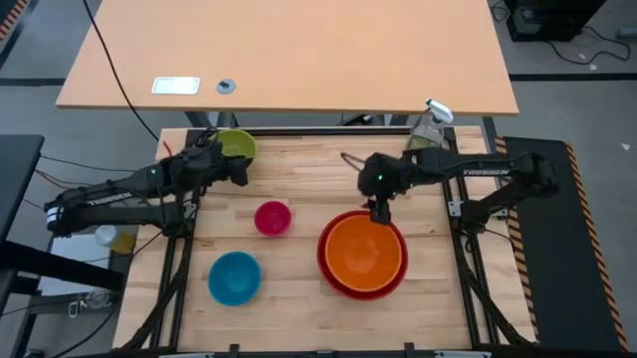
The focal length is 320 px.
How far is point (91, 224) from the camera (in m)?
0.79
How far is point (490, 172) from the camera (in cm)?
65.6
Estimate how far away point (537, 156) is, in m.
0.69
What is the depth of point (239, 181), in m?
0.79
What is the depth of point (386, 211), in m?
0.79
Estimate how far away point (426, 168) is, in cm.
65.9
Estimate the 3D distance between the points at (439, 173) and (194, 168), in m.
0.52
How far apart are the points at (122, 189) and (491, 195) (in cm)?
90.3
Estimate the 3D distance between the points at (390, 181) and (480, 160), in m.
0.19
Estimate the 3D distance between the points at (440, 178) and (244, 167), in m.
0.46
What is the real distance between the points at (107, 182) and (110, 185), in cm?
1.1
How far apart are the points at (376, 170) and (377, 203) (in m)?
0.14
